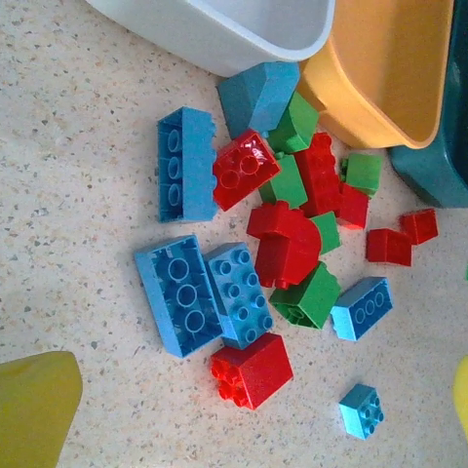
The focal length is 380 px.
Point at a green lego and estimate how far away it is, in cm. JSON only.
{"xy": [304, 304], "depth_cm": 26.7}
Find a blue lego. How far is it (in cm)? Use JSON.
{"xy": [187, 155], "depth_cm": 21.2}
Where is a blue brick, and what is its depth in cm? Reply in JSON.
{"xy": [173, 272], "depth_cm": 21.9}
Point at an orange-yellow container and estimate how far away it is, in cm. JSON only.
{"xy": [373, 83], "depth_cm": 38.6}
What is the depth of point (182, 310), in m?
0.220
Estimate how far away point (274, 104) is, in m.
0.254
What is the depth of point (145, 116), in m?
0.229
